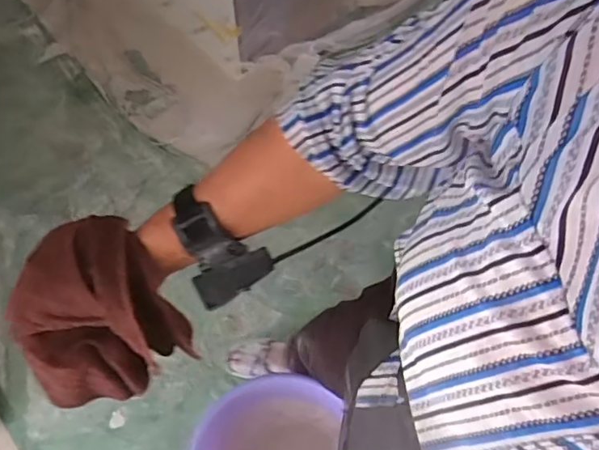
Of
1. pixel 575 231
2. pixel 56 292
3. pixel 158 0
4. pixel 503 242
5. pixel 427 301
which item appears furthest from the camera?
pixel 158 0

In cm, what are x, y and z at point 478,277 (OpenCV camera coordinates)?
(7.8, 2.3, 24.3)

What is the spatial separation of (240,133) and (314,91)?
1.321m

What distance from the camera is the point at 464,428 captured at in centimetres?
26.2

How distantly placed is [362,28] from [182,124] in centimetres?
64.0

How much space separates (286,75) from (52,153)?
71.4 centimetres

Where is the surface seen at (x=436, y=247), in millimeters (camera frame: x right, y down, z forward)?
(67, 11, 275)

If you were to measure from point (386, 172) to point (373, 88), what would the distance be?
75mm

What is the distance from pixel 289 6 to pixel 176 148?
1.821 ft

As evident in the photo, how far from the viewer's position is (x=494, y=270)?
0.777 feet

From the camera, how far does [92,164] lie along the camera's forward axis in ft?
5.081

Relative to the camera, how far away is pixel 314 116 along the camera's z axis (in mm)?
402

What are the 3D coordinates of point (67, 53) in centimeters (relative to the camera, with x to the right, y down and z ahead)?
(-70.6, -52.2, 173.7)

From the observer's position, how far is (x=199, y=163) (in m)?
1.561

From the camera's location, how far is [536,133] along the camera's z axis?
0.734 feet

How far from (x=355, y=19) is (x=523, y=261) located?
1.702 meters

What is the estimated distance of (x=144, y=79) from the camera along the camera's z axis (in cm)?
171.9

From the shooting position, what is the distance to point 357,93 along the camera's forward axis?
0.382 metres

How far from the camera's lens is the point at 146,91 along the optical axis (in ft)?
5.604

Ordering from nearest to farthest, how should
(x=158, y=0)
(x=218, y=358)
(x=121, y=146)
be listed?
(x=218, y=358), (x=121, y=146), (x=158, y=0)

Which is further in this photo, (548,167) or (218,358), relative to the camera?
(218,358)

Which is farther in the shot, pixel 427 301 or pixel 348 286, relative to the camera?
pixel 348 286

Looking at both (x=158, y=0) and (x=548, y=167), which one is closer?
(x=548, y=167)
